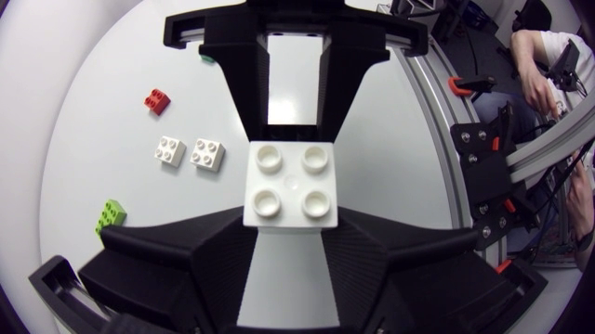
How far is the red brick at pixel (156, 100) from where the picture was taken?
26.8 cm.
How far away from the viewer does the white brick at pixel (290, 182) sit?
7.0 cm.
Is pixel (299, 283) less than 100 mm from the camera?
No.
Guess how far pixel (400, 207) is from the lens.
21.3 cm.
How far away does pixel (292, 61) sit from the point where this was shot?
29.8 cm.
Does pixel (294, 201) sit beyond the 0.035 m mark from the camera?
Yes.
